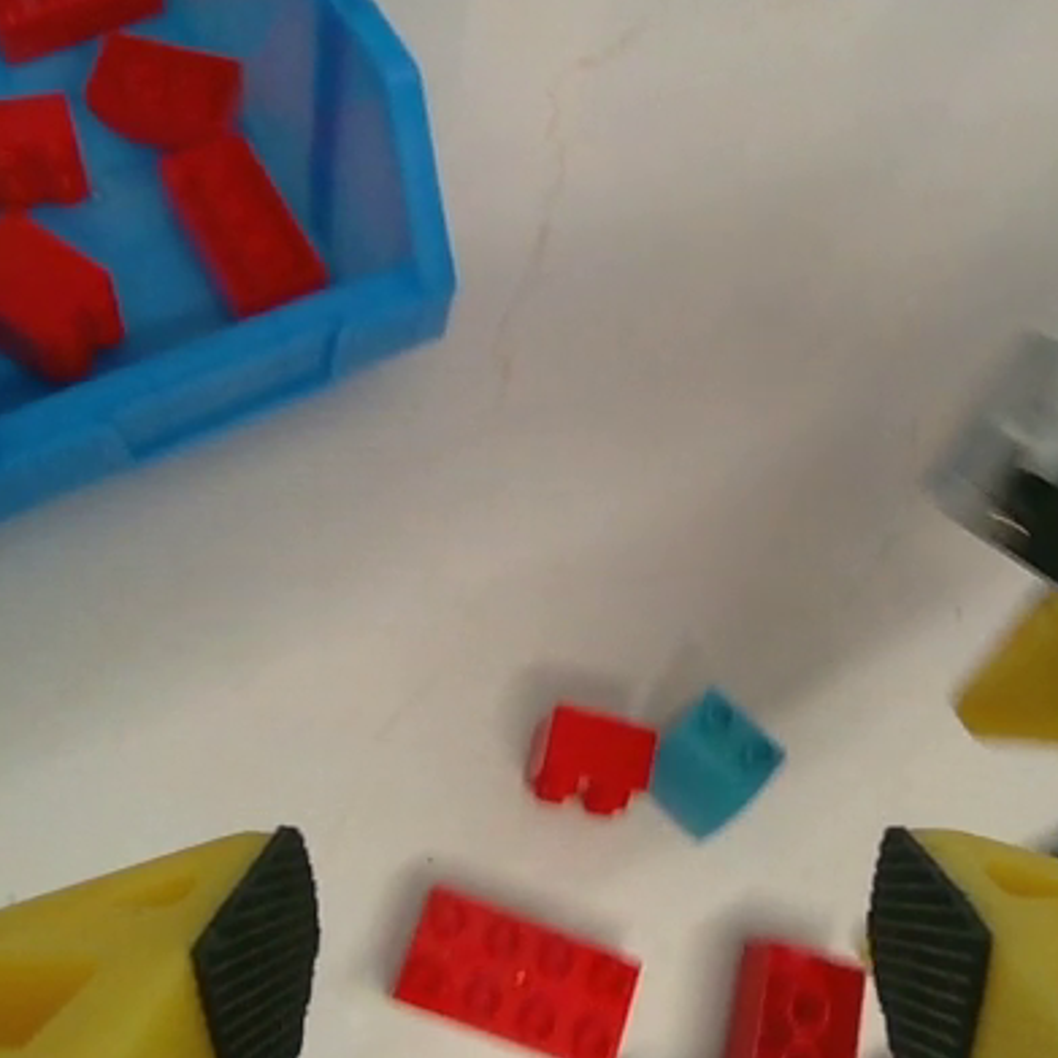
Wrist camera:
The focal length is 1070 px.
The red lego located at x=493, y=970 is placed, relative to the light blue brick located at x=715, y=761, to the left in this shot.
the on-screen vertical direction for getting the light blue brick located at x=715, y=761 to the red lego located at x=493, y=970 is down
